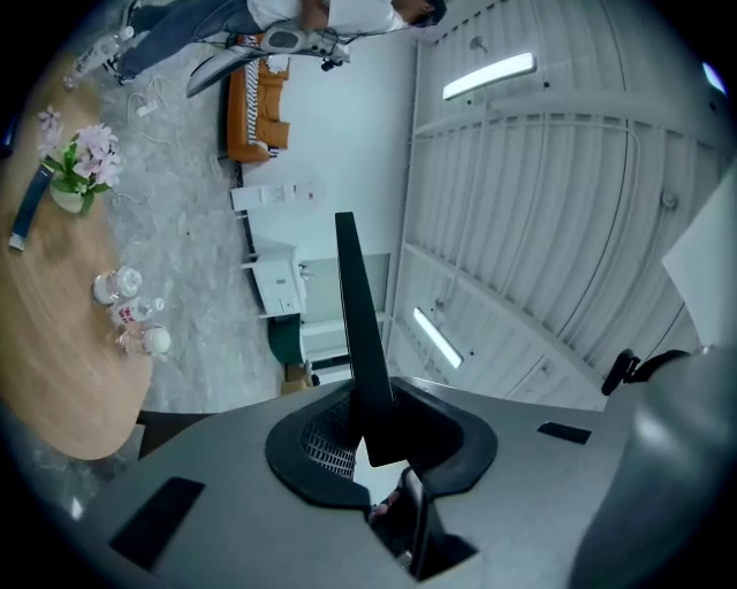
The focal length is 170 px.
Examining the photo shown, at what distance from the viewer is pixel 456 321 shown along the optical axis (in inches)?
95.16

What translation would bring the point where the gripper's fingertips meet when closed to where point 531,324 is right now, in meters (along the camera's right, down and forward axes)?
(1.411, 0.239, 1.133)

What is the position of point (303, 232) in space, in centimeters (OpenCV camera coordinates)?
(-114.6, -97.6, 264.3)

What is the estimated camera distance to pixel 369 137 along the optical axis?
7.065ft

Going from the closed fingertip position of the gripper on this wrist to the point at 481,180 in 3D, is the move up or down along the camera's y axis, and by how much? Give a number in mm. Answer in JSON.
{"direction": "up", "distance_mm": 1347}

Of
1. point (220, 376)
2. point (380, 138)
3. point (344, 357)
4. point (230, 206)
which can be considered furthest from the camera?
point (344, 357)

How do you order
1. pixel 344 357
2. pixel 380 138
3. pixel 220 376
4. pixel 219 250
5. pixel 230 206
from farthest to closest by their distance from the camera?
1. pixel 344 357
2. pixel 380 138
3. pixel 230 206
4. pixel 219 250
5. pixel 220 376

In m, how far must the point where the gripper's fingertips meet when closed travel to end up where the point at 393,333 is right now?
4.502

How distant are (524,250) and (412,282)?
7.185ft

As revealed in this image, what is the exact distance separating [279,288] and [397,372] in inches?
153.03

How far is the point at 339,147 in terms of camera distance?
2.127 meters

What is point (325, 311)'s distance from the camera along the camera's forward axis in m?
3.694

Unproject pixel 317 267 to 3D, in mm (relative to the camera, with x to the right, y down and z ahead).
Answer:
(-1040, -466, 3099)

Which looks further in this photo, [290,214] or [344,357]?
[344,357]

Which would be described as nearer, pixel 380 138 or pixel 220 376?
pixel 220 376

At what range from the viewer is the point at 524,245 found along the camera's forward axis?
1.340 metres

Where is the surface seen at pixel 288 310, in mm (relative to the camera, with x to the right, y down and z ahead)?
(-1426, 290, 2734)

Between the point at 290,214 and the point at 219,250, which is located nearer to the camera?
the point at 219,250

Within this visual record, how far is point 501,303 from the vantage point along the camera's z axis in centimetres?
153.4

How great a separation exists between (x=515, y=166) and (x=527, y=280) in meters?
1.134

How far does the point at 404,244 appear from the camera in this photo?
3173 millimetres

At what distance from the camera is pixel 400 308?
4048 mm

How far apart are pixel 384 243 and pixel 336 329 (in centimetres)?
216.6

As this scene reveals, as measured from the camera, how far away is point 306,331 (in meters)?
3.624

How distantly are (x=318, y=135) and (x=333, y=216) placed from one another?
1275 millimetres

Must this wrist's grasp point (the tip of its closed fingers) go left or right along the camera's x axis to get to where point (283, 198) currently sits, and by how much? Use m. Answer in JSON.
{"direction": "left", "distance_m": 1.218}

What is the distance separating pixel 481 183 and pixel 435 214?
2.983 feet
